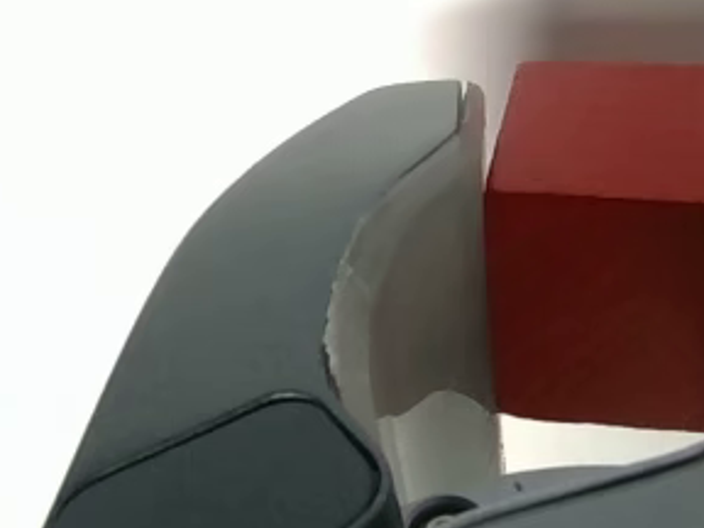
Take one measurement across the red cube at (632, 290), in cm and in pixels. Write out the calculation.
Physical size: about 5.0 cm
Endpoints: (625, 424), (644, 65)
Size in pixels = sqrt((644 - 625)^2 + (424 - 65)^2) = 360 px
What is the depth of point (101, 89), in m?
0.201
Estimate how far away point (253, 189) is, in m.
0.098
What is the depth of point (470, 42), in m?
0.181
